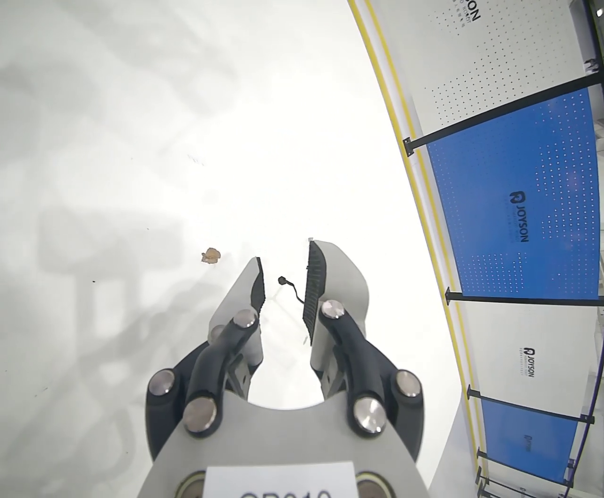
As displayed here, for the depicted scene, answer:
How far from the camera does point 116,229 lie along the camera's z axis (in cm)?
13.1

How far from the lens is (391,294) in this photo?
0.321 metres

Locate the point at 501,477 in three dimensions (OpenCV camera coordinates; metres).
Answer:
(2.666, 3.010, 2.648)

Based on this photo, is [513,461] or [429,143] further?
[513,461]

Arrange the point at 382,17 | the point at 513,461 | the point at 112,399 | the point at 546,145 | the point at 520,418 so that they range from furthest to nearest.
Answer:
the point at 513,461 → the point at 520,418 → the point at 382,17 → the point at 546,145 → the point at 112,399

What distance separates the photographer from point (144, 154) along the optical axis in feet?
0.470

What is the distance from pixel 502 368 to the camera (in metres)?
2.082

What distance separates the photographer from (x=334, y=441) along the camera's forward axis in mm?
55

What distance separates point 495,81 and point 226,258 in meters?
1.738

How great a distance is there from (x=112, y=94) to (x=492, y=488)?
16.996 feet

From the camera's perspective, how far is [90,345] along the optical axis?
11.9 centimetres

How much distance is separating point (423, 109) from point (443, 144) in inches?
10.22

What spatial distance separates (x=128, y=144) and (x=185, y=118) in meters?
0.044

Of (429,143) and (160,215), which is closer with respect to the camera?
(160,215)

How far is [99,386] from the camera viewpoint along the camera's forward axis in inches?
4.72

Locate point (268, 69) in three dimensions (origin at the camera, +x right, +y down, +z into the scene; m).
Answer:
(-0.027, -0.166, 0.214)

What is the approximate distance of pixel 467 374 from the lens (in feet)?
7.811

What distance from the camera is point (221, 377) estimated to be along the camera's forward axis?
0.212 feet

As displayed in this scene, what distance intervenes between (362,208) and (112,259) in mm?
255

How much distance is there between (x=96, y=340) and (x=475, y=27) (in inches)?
72.22

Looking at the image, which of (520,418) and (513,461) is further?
(513,461)

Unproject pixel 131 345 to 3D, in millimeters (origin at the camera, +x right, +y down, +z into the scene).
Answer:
(-94, 58, 131)

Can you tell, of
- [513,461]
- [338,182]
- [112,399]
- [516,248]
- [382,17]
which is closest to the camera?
[112,399]
